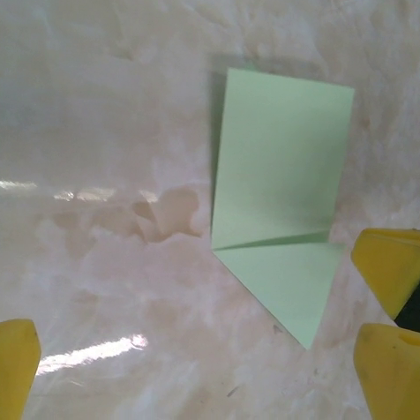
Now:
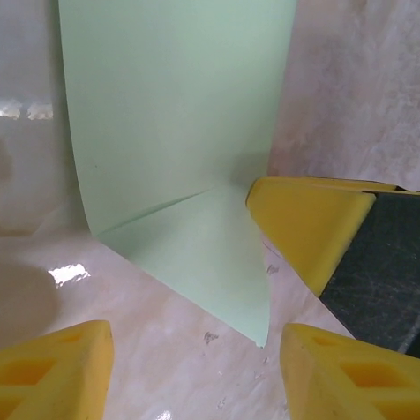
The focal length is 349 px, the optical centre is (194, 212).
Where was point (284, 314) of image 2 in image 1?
[329, 334]
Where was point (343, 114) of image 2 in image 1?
[362, 190]
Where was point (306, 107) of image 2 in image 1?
[333, 185]
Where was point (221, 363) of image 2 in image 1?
[284, 355]
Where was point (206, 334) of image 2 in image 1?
[274, 326]
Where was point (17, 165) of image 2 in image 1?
[200, 205]
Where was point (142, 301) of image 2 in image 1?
[241, 287]
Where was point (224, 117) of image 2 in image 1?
[284, 189]
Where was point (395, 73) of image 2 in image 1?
[403, 163]
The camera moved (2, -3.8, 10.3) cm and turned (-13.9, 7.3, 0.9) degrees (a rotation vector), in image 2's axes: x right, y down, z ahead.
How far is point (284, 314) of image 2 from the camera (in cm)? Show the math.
In image 1: (329, 334)
Lens distortion: small
Corrected for the turn = (329, 334) rotated by (13.9, -7.3, -0.9) degrees = (276, 240)
Parallax in y = 240 - 314 = -74 px
Pixels from centre = 240 - 212 = 28 px
Depth = (focal length * move down - pixels from centre * move ahead) / parallax = (349 * (-3.8) - 28 * 10.3) / (-74) = (-1326.2 - 288.4) / (-74) = -1614.6 / (-74) = 21.8 cm
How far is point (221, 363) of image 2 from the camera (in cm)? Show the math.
In image 1: (284, 355)
Lens distortion: small
Corrected for the turn = (284, 355) rotated by (13.9, -7.3, -0.9) degrees = (235, 260)
Parallax in y = 260 - 363 = -103 px
Pixels from centre = 260 - 212 = 48 px
Depth = (focal length * move down - pixels from centre * move ahead) / parallax = (349 * (-3.8) - 48 * 10.3) / (-103) = (-1326.2 - 494.4) / (-103) = -1820.6 / (-103) = 17.7 cm
